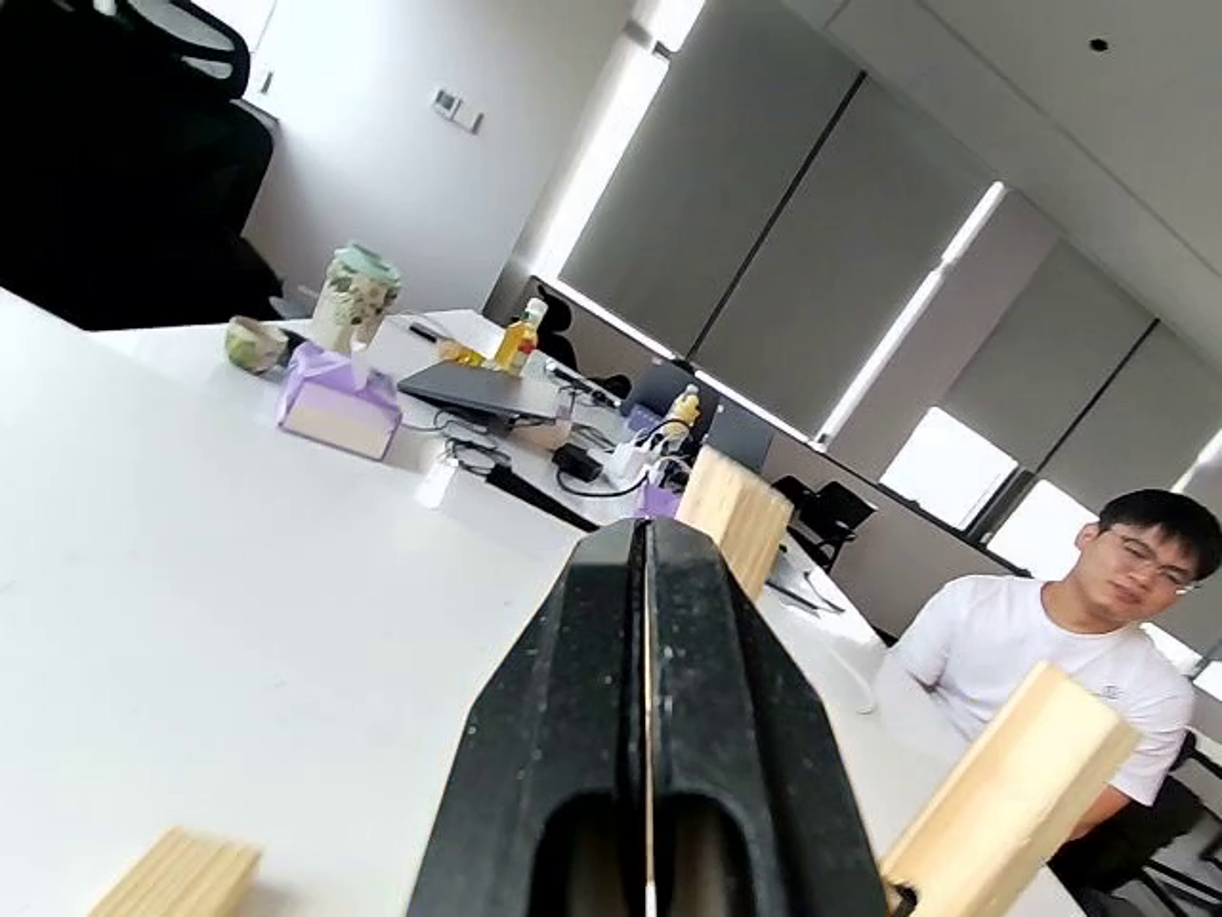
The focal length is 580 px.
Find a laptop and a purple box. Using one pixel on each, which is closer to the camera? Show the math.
Laptop: pixel (468, 400), depth ≈ 87.6 cm
Purple box: pixel (337, 402), depth ≈ 56.5 cm
Depths: 56.5 < 87.6
Answer: purple box
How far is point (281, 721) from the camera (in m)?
0.289
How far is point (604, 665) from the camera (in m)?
0.062
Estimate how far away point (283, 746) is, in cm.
27.9
